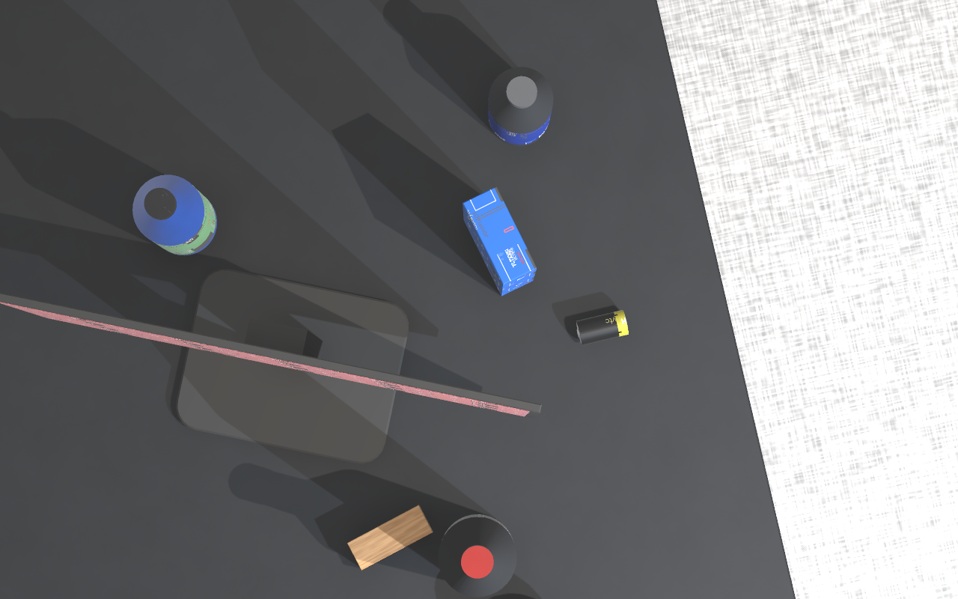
Report the depth value at the bottle at (519,105).

Approximately 8.5 feet.

Find the depth of the battery at (602,327).

Approximately 9.0 feet.

Need depth of the surface at (275,336) from the camera.

Approximately 8.1 feet.

Distance of the bottle at (519,105) relative to the battery at (602,327)?

Approximately 0.9 feet.

Depth of the block at (390,537) from the viewer?

Approximately 8.9 feet.

Tell me the distance between the camera and the box at (498,241).

Approximately 8.4 feet.

